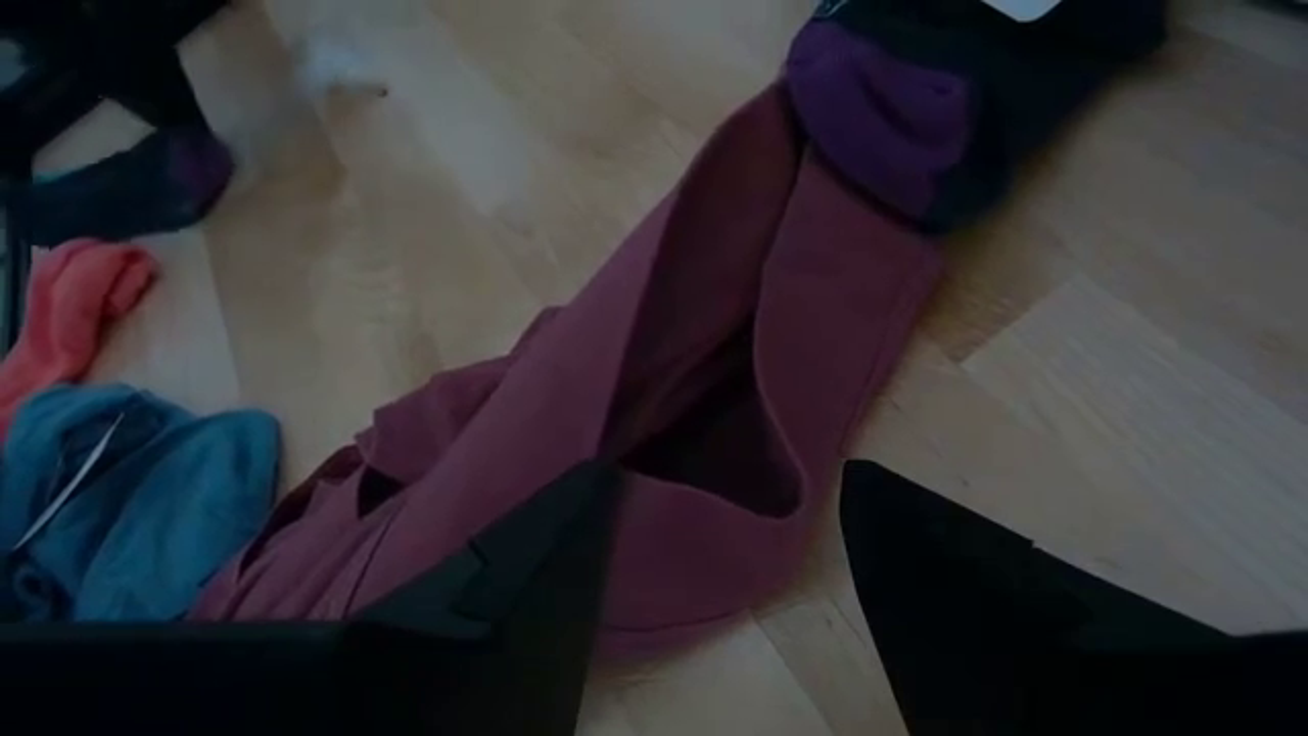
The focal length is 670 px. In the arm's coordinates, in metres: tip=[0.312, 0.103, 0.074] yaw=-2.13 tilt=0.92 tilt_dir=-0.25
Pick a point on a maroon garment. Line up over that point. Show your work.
Maroon garment: at (702, 375)
Spot straight below the gripper: (802, 566)
Gap right in the picture ≈ -0.019 m
Gap up in the picture ≈ 0.047 m
Picture right, in the arm's axes = (cos(yaw), sin(yaw)) = (cos(-2.13), sin(-2.13)) = (-0.531, -0.848)
Picture up, in the arm's axes = (-sin(yaw), cos(yaw)) = (0.848, -0.531)
Move = gap right * picture right + gap up * picture up = -0.019 * (-0.531, -0.848) + 0.047 * (0.848, -0.531) = (0.050, -0.009) m
Goal = tip + move = (0.312, 0.103) + (0.050, -0.009) = (0.362, 0.094) m
Distance to move = sqrt(0.050^2 + (-0.009)^2) = 0.051 m
Lined up before the move (within 0.02 m)? 0.051 >= 0.02, so no
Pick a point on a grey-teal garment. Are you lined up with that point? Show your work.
Grey-teal garment: at (166, 508)
Spot straight below the gripper: (802, 566)
Gap right in the picture ≈ -0.230 m
Gap up in the picture ≈ 0.035 m
Picture right, in the arm's axes = (cos(yaw), sin(yaw)) = (cos(-2.13), sin(-2.13)) = (-0.531, -0.848)
Picture up, in the arm's axes = (-sin(yaw), cos(yaw)) = (0.848, -0.531)
Move = gap right * picture right + gap up * picture up = -0.230 * (-0.531, -0.848) + 0.035 * (0.848, -0.531) = (0.152, 0.176) m
Goal = tip + move = (0.312, 0.103) + (0.152, 0.176) = (0.464, 0.279) m
Distance to move = sqrt(0.152^2 + 0.176^2) = 0.233 m
Lined up (within 0.02 m)? 0.233 >= 0.02, so no
